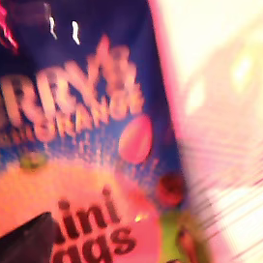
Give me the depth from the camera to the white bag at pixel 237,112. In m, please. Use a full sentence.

The white bag at pixel 237,112 lies at roughly 0.168 m from the camera.

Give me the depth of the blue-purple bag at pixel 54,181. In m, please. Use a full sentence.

The blue-purple bag at pixel 54,181 lies at roughly 0.161 m from the camera.

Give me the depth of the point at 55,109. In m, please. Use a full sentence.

The point at 55,109 lies at roughly 0.160 m from the camera.

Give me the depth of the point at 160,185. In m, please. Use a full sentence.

The point at 160,185 lies at roughly 0.162 m from the camera.

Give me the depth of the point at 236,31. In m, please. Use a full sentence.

The point at 236,31 lies at roughly 0.160 m from the camera.

